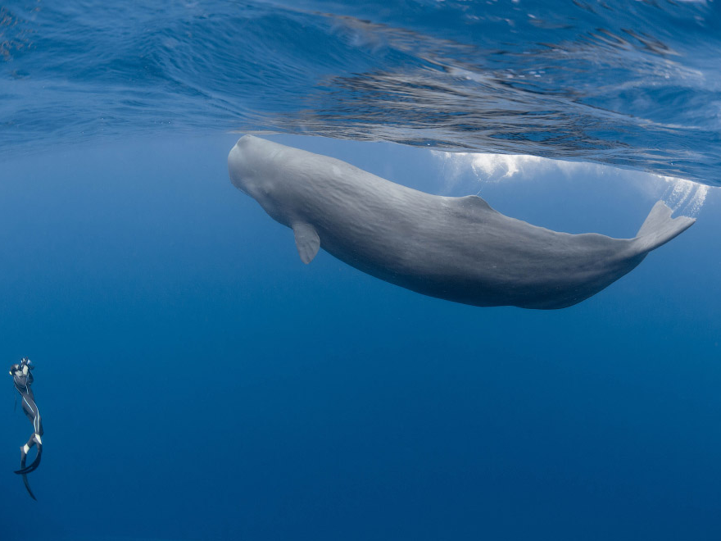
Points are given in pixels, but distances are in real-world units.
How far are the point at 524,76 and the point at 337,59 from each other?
302 centimetres

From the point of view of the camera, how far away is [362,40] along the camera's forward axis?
619cm

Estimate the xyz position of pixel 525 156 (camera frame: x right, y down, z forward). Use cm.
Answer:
(689, -477, 1799)

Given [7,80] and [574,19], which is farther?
[7,80]

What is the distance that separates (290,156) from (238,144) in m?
1.59

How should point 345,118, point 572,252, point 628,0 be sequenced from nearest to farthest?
point 628,0, point 572,252, point 345,118

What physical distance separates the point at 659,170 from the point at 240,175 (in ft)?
50.2

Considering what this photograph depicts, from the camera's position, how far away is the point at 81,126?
48.3ft

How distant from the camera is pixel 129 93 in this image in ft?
34.6

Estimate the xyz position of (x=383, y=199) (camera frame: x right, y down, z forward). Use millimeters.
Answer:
(318, -977, 5899)

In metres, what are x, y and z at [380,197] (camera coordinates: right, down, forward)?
(0.27, -1.00, 5.91)

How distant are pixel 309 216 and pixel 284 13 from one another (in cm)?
274

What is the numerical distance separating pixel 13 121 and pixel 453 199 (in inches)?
549

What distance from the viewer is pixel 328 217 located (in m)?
6.09

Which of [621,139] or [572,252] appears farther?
[621,139]

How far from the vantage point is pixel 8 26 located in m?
6.34

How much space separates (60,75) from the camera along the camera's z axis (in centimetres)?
893

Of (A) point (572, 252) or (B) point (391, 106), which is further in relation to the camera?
(B) point (391, 106)

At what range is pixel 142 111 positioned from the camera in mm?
12721

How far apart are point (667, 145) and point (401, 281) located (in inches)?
351

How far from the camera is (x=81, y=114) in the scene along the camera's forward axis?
12665 millimetres

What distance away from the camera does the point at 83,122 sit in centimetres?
1401

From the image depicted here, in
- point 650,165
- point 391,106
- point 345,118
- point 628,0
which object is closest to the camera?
point 628,0
